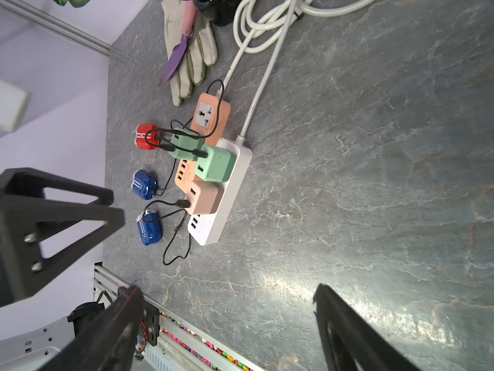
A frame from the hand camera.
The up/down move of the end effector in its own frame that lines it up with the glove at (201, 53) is 11.3 cm up.
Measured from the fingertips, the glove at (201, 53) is 40.5 cm away.
